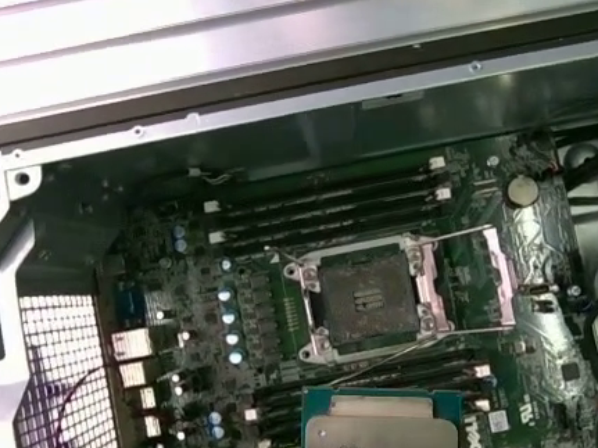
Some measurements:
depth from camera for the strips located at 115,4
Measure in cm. 42.3 cm
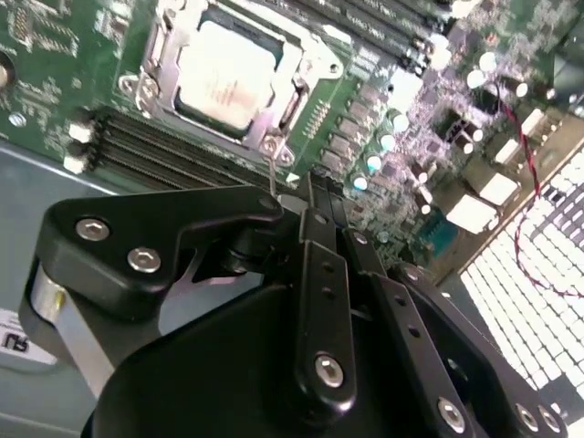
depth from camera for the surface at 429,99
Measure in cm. 19.3 cm
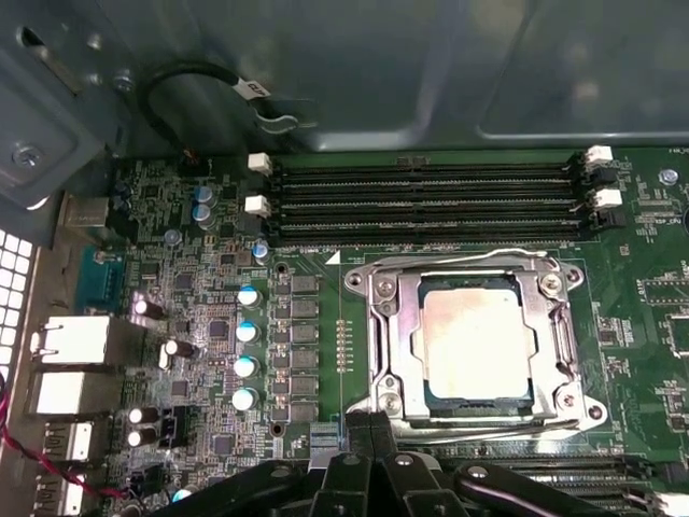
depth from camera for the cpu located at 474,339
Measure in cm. 16.9 cm
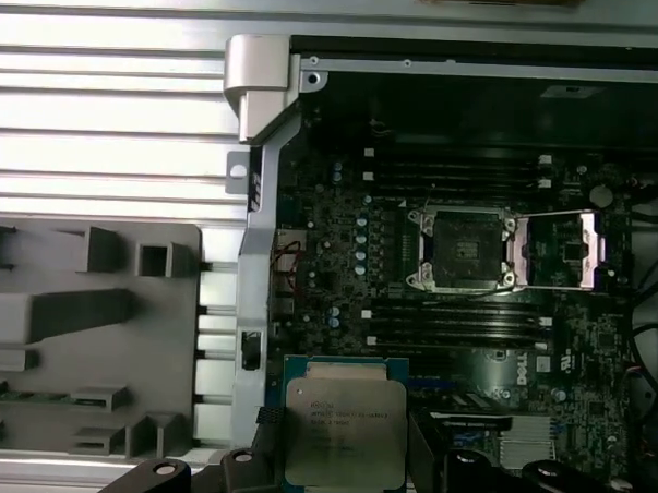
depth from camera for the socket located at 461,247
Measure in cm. 37.3 cm
